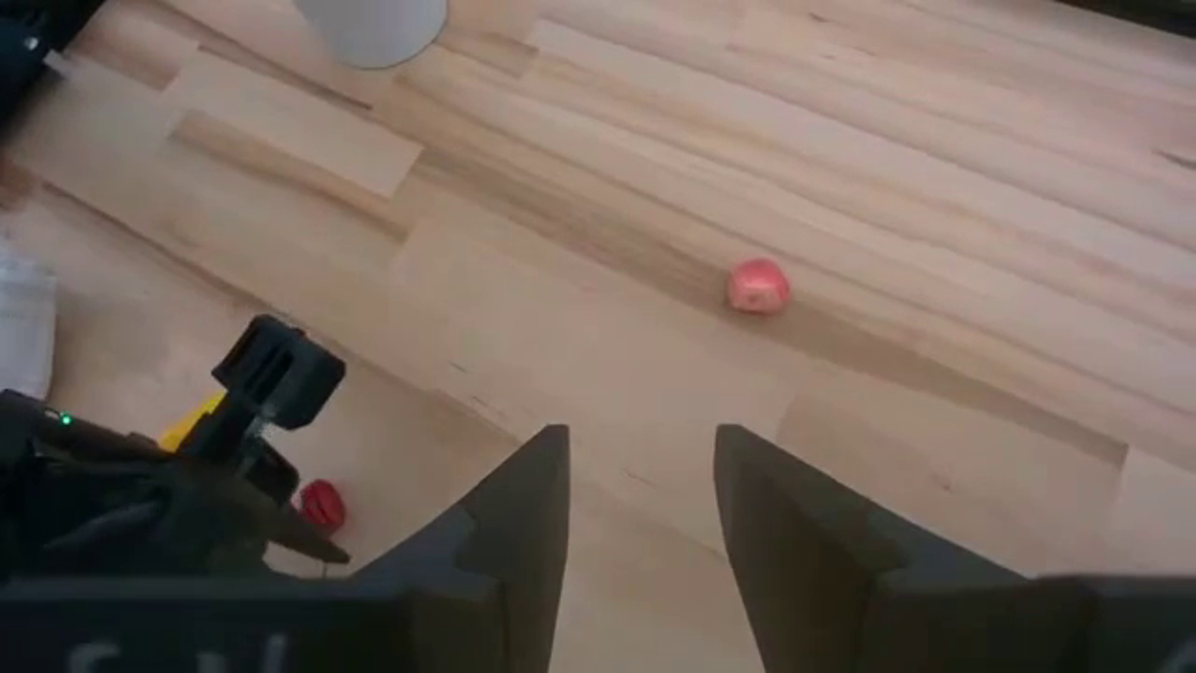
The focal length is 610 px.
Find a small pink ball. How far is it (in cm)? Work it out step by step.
Location: (757, 286)
Edge pixels: (729, 286), (787, 286)
Span in pixels = 787 − 729 = 58 px
True span ≈ 3.0 cm
Distance from the camera = focal length × true span ÷ span in pixels = 610 × 3.0 ÷ 58 = 31.6 cm
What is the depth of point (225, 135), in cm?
41.4
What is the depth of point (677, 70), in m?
0.391
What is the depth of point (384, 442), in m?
0.336
